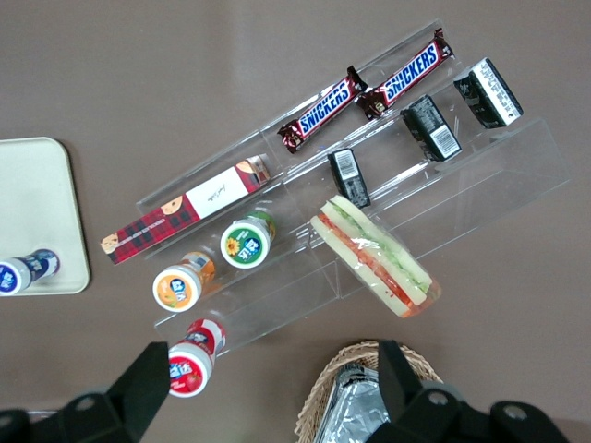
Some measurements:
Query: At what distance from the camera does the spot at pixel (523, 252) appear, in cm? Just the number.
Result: 54.5
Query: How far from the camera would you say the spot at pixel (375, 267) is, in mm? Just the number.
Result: 340
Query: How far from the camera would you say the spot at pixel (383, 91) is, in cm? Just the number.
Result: 47.9
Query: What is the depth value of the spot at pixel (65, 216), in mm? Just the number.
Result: 595
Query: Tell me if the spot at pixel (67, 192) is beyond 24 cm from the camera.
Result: yes
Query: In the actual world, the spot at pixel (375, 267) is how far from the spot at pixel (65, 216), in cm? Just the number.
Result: 53.5
